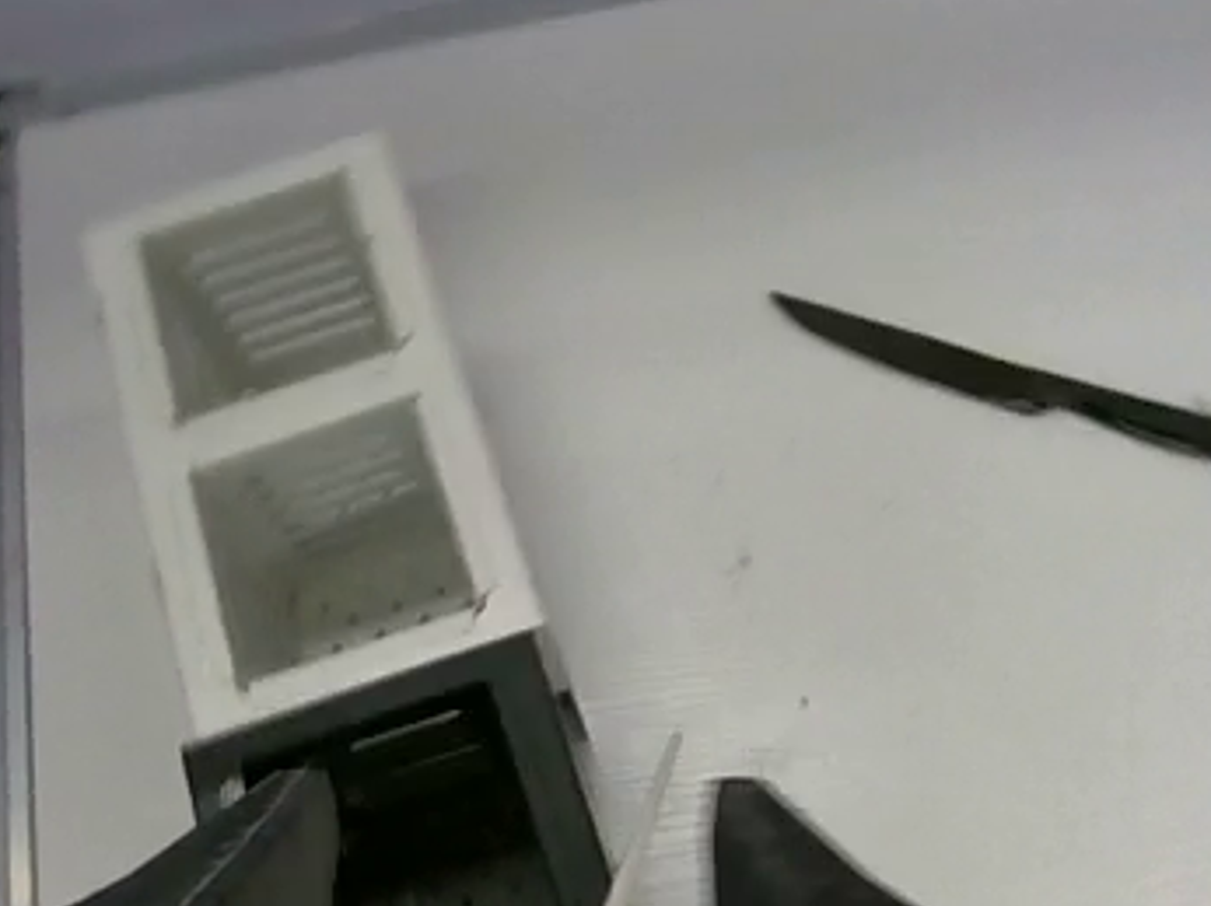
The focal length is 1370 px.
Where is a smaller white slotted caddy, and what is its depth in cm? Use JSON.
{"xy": [330, 536], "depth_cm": 48.8}
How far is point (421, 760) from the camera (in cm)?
43.5
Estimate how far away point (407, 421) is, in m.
0.432
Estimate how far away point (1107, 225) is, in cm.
56.1
